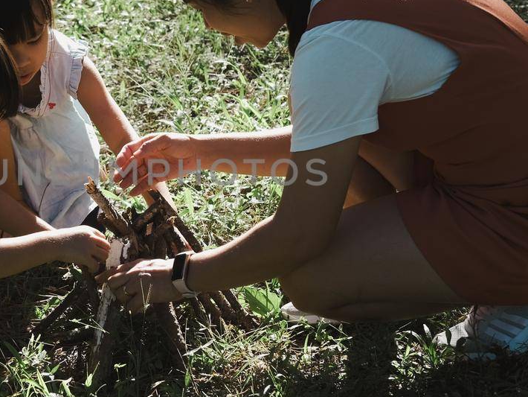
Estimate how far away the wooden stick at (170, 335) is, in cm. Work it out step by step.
Opposite edges: (161, 303), (183, 370)
True size ≈ 18.0 cm
Size in pixels = sqrt((183 - 161)^2 + (370 - 303)^2) = 71 px
Focal length ≈ 930 px
Distance = focal length * true size / size in pixels = 930 * 18.0 / 71 = 235.8 cm
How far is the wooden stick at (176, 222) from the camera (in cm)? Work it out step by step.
Opposite edges: (149, 191), (201, 248)
True size ≈ 21.4 cm
Size in pixels = sqrt((201 - 149)^2 + (248 - 191)^2) = 77 px
Distance = focal length * true size / size in pixels = 930 * 21.4 / 77 = 258.5 cm
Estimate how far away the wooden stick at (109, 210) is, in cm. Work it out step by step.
Opposite edges: (85, 184), (128, 237)
True size ≈ 17.5 cm
Size in pixels = sqrt((128 - 85)^2 + (237 - 184)^2) = 68 px
Distance = focal length * true size / size in pixels = 930 * 17.5 / 68 = 239.3 cm
